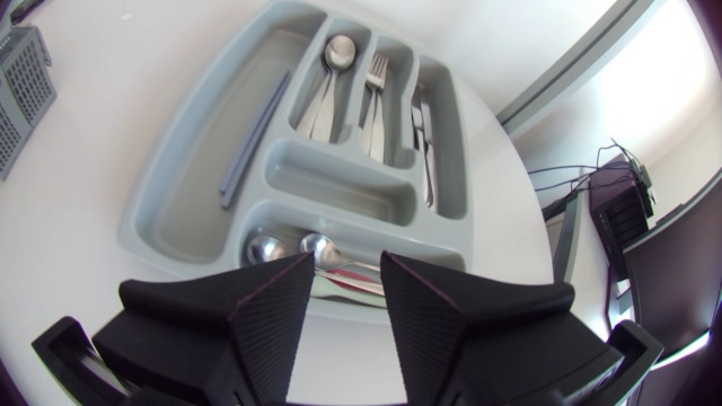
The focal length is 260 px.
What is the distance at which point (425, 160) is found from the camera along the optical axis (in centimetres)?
29.1

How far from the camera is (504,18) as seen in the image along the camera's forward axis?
0.441 m

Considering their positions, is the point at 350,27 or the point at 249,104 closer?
the point at 249,104

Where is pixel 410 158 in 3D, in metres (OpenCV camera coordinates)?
(0.056, -0.030, 0.237)

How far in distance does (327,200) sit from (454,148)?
0.528ft

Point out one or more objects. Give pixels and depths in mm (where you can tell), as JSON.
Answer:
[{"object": "long grey-blue stick", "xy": [254, 140]}, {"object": "fork", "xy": [379, 74], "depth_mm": 328}, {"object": "knife", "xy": [426, 126], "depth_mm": 325}, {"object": "spoon", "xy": [337, 53], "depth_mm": 309}]

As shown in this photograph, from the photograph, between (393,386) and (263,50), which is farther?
(263,50)

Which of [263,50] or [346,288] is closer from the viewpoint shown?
[346,288]

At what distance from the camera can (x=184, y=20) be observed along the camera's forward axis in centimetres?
27.0

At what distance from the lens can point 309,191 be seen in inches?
8.42

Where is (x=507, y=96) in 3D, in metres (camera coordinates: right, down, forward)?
(0.485, -0.290, 0.651)

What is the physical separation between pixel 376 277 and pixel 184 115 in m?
0.211

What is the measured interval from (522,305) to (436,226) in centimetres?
17.9

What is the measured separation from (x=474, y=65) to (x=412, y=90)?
44.0 cm

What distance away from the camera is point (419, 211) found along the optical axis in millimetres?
209

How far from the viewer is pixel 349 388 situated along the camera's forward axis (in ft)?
0.529

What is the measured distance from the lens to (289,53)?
30.5 centimetres

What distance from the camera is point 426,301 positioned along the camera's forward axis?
0.199ft
